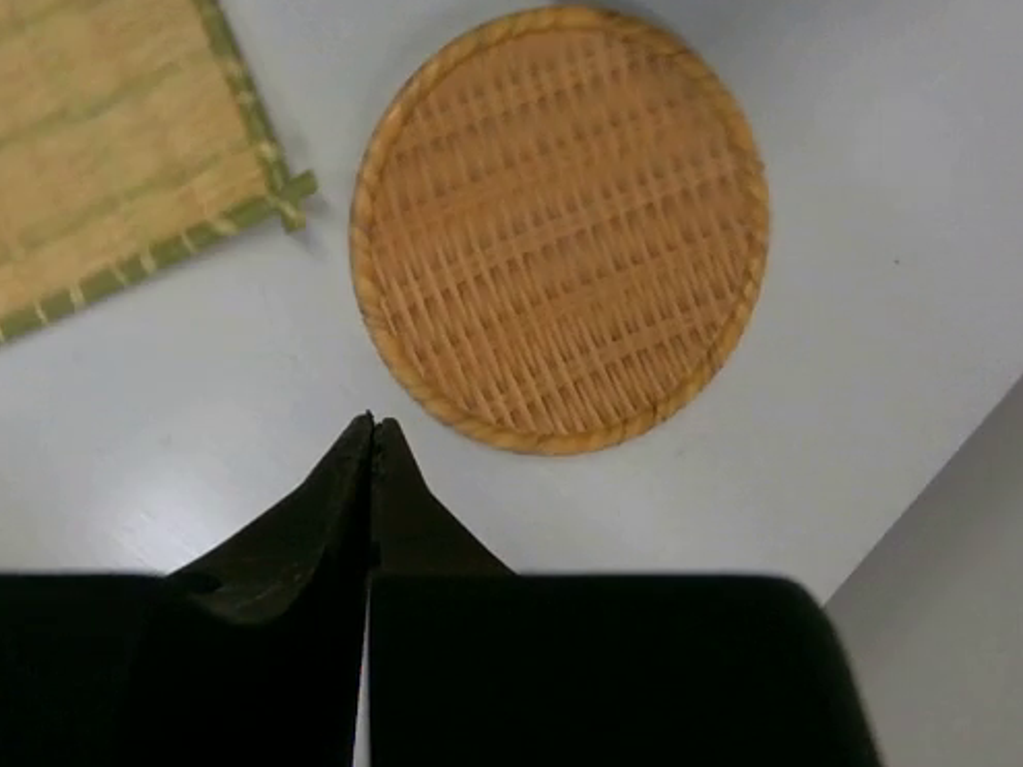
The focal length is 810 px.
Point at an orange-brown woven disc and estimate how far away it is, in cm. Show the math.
Position in the image: (561, 211)
Edge pixels: (560, 7), (560, 451)
Size in pixels = 451 − 7 = 444 px
Physical size ≈ 17.6 cm
Distance = focal length × physical size / size in pixels = 810 × 17.6 / 444 = 32.1 cm
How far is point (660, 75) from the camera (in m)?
0.323
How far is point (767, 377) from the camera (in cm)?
37.8
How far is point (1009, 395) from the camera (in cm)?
41.1
